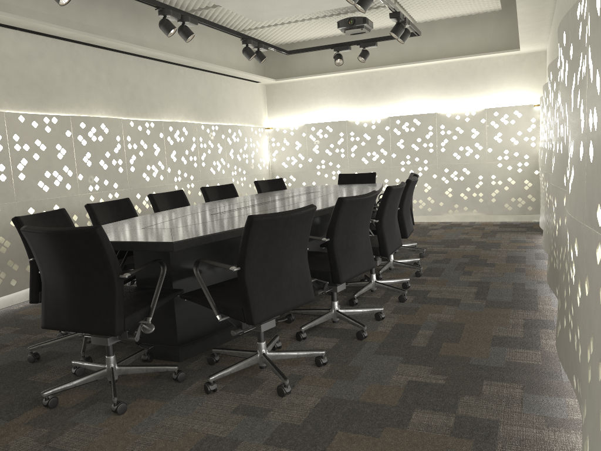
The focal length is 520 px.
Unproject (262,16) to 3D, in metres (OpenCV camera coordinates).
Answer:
(-0.32, -1.76, 4.38)

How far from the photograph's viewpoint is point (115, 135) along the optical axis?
473cm

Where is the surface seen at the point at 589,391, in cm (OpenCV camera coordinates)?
(66, 38, 120)

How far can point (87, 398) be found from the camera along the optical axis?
2.22m

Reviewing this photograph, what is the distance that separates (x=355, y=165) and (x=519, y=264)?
324 cm

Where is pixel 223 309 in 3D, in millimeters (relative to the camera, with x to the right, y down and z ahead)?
(-320, 349, 2174)

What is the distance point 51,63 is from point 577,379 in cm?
422

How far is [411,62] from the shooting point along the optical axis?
6.49 m

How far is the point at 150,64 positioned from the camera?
527 cm

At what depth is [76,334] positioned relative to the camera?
2.81m

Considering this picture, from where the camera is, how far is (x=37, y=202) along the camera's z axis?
397cm

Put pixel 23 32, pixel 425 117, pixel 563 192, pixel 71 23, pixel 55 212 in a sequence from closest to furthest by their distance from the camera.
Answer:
pixel 563 192 < pixel 55 212 < pixel 23 32 < pixel 71 23 < pixel 425 117

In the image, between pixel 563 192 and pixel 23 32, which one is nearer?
pixel 563 192

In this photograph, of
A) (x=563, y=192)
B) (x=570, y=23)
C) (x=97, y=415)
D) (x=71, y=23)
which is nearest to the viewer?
(x=570, y=23)

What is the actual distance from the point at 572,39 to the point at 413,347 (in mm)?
1524

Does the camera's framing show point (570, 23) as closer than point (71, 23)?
Yes

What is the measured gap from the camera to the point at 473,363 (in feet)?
7.70

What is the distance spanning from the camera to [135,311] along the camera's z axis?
7.07 feet

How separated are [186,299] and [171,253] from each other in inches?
11.1

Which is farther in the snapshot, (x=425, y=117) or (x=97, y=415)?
(x=425, y=117)

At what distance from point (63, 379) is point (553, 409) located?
2.10 metres

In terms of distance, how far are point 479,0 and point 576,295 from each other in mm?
4957

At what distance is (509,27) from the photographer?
6220 millimetres
